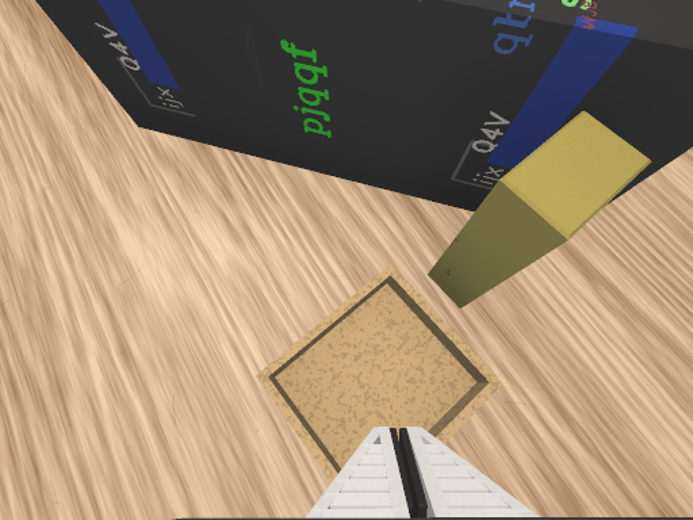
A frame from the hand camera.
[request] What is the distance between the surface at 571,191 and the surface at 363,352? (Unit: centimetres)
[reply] 9.8 centimeters.
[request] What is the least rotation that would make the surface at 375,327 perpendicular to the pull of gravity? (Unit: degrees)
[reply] 0°.
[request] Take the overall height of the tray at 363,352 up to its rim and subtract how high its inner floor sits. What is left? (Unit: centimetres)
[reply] 1.3 centimeters.
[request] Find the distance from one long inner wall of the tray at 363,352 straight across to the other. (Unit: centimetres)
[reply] 5.6 centimeters.
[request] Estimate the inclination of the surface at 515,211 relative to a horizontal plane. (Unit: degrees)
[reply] 90°.
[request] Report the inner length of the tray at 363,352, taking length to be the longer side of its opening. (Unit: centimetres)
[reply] 6.4 centimeters.
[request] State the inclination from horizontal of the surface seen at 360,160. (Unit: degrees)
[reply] 90°.
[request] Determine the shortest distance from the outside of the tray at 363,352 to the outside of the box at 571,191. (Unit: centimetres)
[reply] 1.5 centimeters.
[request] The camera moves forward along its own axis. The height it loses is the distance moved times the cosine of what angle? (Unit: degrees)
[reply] 20°.
